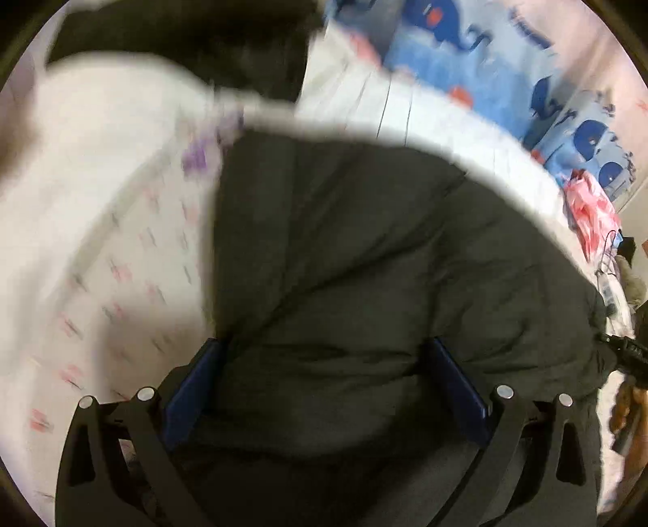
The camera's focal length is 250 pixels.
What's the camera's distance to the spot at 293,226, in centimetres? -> 13.9
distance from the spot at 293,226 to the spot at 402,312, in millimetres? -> 76
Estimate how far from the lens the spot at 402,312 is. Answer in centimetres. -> 12.1
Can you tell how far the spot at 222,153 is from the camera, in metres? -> 0.228
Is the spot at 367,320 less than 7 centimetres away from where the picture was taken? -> No
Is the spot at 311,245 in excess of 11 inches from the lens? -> No
